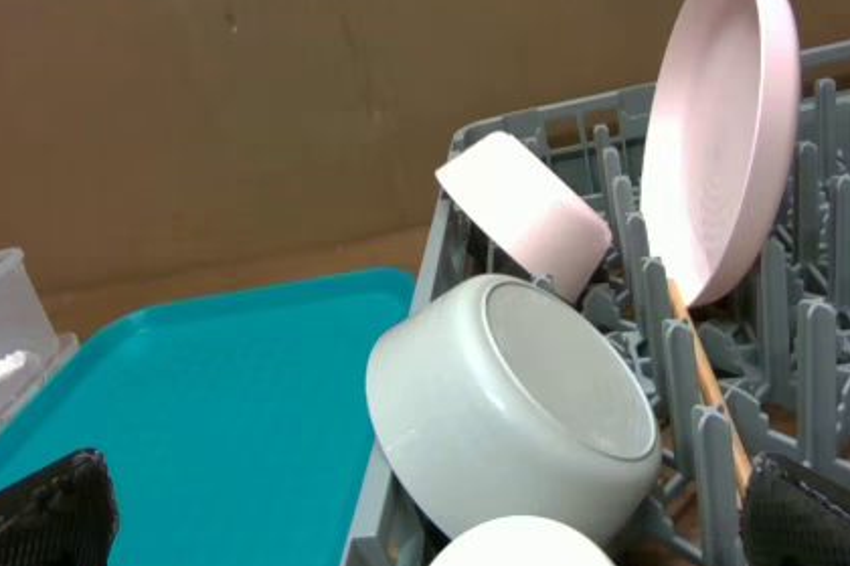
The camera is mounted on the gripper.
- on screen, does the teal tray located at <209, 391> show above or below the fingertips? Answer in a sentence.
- In the picture, the teal tray located at <209, 391> is above the fingertips.
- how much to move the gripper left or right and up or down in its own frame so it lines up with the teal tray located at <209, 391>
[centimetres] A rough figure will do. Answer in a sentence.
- The alignment correction needed for the teal tray located at <209, 391> in the gripper's frame is 16 centimetres to the left and 22 centimetres down.
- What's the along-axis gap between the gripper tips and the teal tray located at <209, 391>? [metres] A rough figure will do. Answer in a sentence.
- The teal tray located at <209, 391> lies ahead of the gripper tips, along the gripper axis, by 0.32 metres.
